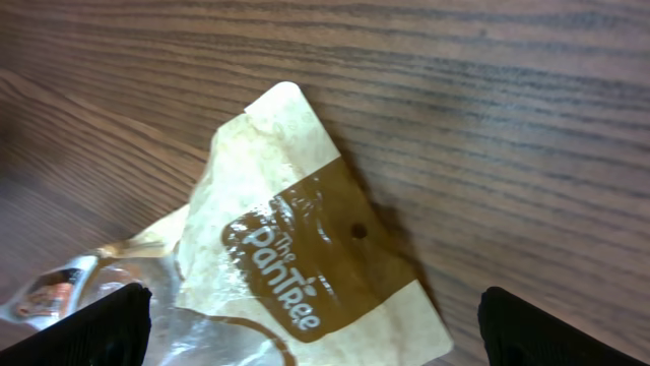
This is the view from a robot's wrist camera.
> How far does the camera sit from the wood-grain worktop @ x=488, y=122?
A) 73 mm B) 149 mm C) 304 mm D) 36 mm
B
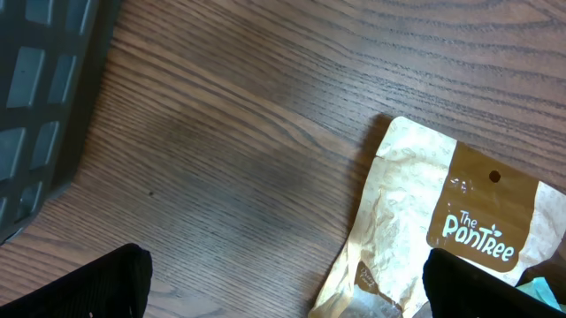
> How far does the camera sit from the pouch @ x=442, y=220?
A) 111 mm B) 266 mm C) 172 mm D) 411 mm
C
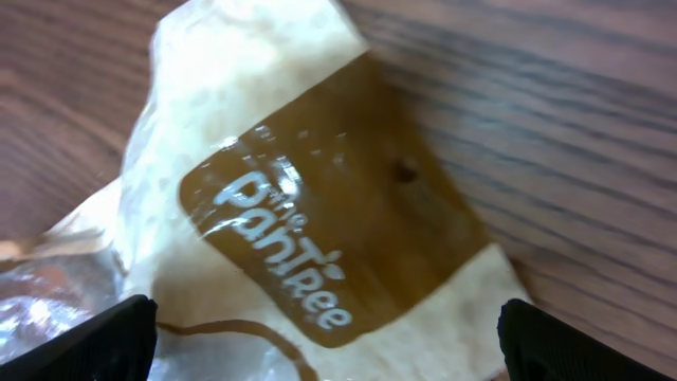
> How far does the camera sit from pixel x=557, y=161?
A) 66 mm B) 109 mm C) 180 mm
B
